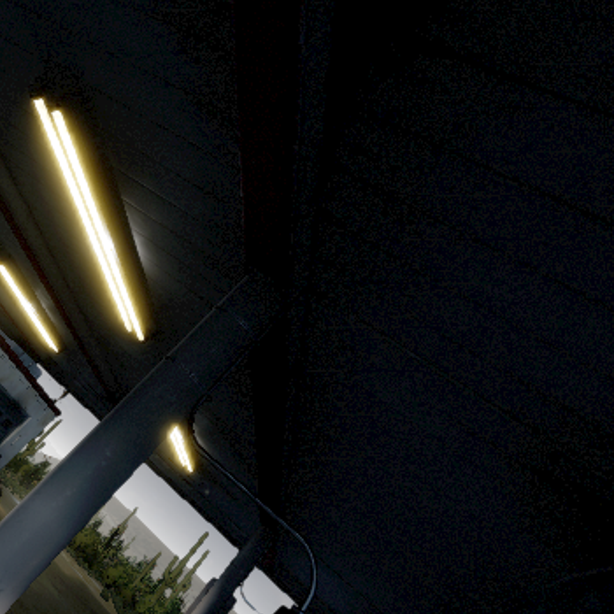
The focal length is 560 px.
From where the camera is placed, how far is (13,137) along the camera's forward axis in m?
4.52

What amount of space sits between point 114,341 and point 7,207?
99.0 inches

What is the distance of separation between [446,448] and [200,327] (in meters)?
1.69

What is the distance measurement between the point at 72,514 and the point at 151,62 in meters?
2.12

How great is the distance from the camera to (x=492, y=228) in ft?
6.95

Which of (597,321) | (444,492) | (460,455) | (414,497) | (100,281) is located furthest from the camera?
(100,281)

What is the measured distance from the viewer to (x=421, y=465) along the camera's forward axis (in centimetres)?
393

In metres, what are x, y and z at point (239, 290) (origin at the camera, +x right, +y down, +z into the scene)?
(-0.37, -0.09, 2.95)

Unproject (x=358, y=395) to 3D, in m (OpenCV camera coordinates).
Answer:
(0.31, 0.57, 3.78)

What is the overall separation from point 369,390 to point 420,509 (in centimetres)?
140

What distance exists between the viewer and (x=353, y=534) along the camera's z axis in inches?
246

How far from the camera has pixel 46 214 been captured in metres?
5.44

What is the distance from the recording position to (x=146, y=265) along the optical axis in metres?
4.61

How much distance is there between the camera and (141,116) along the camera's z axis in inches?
119

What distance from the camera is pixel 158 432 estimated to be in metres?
2.58

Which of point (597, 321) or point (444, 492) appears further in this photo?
point (444, 492)

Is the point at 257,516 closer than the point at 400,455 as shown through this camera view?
No

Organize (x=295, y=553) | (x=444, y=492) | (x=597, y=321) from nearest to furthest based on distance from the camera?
1. (x=597, y=321)
2. (x=444, y=492)
3. (x=295, y=553)

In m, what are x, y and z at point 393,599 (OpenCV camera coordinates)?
(0.97, 3.44, 7.08)

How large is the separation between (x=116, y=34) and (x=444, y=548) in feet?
14.3

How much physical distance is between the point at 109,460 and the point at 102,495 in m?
0.15

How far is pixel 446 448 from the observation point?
11.6 feet

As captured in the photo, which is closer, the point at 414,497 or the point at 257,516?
the point at 414,497
